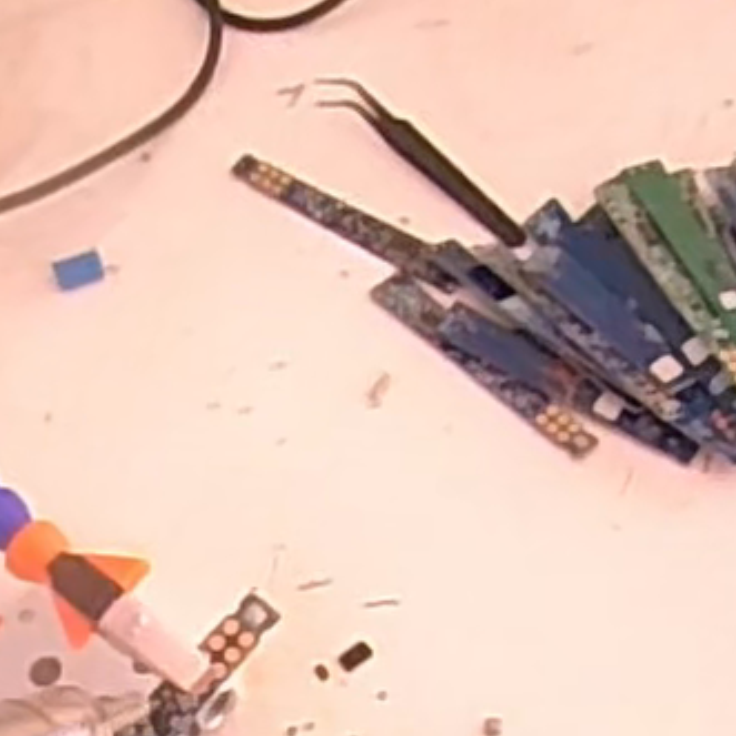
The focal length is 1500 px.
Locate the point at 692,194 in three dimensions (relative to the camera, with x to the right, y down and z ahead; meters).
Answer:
(0.116, -0.062, 0.534)

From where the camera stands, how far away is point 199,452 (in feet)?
1.686

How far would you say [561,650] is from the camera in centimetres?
45.7

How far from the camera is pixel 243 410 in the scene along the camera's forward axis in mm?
523

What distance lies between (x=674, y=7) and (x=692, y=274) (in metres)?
0.143

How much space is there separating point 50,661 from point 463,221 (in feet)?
0.707

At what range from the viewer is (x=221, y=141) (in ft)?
1.923

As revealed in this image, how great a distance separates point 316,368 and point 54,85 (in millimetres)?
170

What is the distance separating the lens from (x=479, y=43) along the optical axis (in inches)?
23.79

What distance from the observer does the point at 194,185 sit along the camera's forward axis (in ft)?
1.892

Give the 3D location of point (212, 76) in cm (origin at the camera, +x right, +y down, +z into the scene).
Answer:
(-5.9, -11.1, 60.5)

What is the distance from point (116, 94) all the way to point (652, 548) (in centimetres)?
27.9

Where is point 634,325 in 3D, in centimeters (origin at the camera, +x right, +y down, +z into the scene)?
(9.1, -1.5, 51.0)

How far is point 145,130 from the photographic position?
0.593 meters

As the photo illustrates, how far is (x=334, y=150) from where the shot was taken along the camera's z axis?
577mm

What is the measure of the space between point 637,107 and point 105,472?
0.240m

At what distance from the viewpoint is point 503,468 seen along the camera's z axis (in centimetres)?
49.5

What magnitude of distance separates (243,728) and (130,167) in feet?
0.754
